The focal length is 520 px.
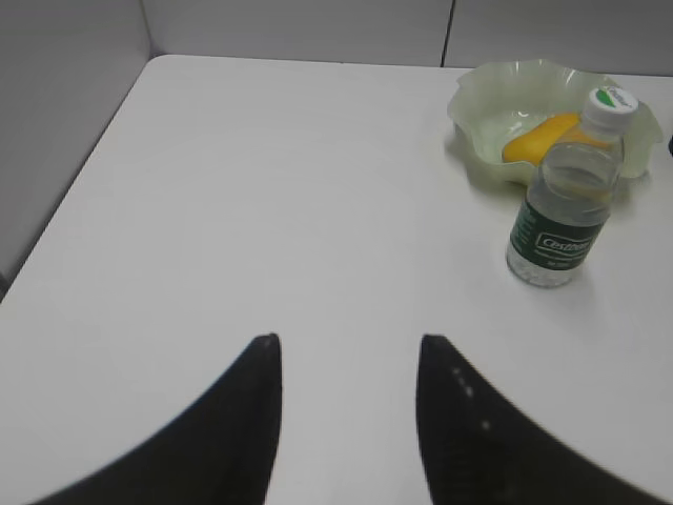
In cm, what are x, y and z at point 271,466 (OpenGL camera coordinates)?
(-1.4, -4.9, -10.9)

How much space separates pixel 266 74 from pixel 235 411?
646 mm

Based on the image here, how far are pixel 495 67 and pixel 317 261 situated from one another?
329 millimetres

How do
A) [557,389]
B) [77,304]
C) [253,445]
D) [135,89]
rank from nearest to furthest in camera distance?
[253,445] < [557,389] < [77,304] < [135,89]

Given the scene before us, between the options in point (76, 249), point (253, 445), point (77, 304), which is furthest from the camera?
point (76, 249)

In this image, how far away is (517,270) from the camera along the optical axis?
17.63 inches

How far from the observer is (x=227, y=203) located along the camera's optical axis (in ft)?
1.666

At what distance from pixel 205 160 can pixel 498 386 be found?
0.364m

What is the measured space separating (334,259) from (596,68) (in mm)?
494

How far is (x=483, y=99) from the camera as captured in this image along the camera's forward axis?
1.956 ft

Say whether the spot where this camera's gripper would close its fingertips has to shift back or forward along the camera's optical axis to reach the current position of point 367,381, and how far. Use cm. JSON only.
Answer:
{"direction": "forward", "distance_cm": 26.0}

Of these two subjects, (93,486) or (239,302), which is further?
(239,302)

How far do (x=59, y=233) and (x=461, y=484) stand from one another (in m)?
0.478

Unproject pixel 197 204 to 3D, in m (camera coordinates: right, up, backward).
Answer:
(-0.136, 0.028, -0.505)

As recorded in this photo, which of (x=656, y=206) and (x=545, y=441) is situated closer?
(x=545, y=441)

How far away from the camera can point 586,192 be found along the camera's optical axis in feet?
1.221

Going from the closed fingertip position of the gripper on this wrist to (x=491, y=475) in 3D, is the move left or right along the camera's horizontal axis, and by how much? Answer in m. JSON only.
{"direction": "right", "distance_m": 0.018}

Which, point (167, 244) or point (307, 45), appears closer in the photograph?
point (167, 244)

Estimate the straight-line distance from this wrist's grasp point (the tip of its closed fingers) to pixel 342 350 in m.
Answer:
0.284

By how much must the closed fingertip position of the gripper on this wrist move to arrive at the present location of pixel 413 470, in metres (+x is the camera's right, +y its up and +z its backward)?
(0.048, -0.122, -0.218)

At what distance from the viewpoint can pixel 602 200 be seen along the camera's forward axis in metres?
0.378

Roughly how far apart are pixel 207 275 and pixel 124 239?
9.1 centimetres

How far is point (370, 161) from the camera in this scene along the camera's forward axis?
0.560 meters

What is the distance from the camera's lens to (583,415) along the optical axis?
0.368 m

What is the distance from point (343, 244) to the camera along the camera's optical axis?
1.556ft

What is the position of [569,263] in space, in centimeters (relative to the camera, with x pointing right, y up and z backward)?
(18.8, -2.4, -42.1)

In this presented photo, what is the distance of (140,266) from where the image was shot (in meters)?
0.450
